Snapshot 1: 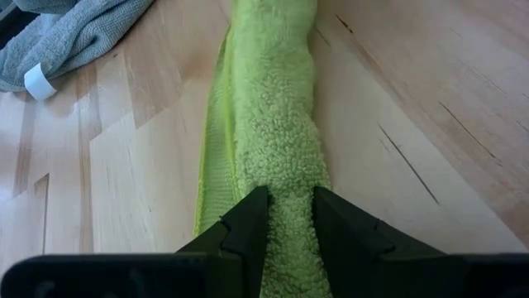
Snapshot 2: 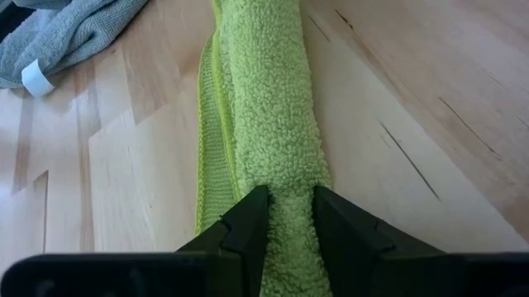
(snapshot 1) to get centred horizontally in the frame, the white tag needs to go right.
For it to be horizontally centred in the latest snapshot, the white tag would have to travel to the right.
